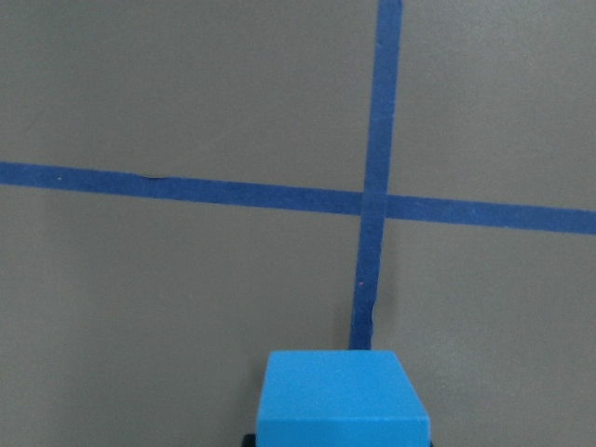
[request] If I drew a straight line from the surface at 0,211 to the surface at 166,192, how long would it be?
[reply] 8 cm
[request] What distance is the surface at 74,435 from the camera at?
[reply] 20 cm
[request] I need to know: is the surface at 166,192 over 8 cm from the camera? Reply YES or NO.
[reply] YES
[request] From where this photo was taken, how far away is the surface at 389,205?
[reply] 18 cm
